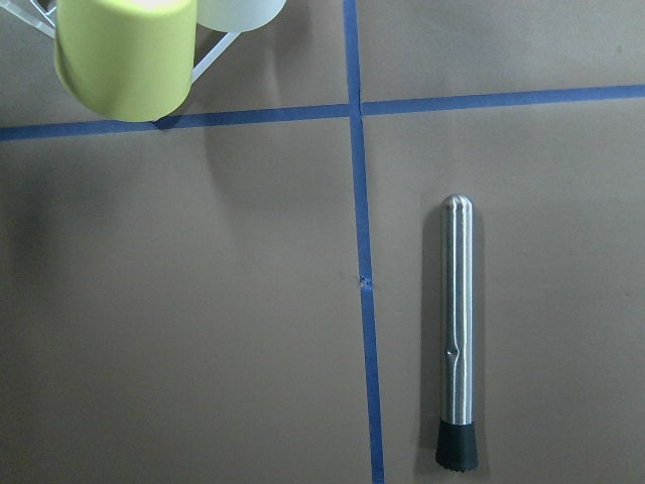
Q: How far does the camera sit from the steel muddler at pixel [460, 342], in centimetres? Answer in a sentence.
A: In camera coordinates, the steel muddler at pixel [460, 342] has a depth of 35.8 centimetres.
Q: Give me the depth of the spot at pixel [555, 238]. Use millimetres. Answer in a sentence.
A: Relative to the camera, the spot at pixel [555, 238] sits at a depth of 367 millimetres.
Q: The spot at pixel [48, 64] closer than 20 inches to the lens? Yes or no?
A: yes
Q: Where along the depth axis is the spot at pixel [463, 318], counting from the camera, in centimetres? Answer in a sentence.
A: From the lens, the spot at pixel [463, 318] is about 35.7 centimetres away.
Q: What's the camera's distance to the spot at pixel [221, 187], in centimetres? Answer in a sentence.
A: The estimated depth of the spot at pixel [221, 187] from the camera is 36.1 centimetres.
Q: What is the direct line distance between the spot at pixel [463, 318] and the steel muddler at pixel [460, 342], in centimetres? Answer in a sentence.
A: The straight-line distance between the spot at pixel [463, 318] and the steel muddler at pixel [460, 342] is 1.9 centimetres.
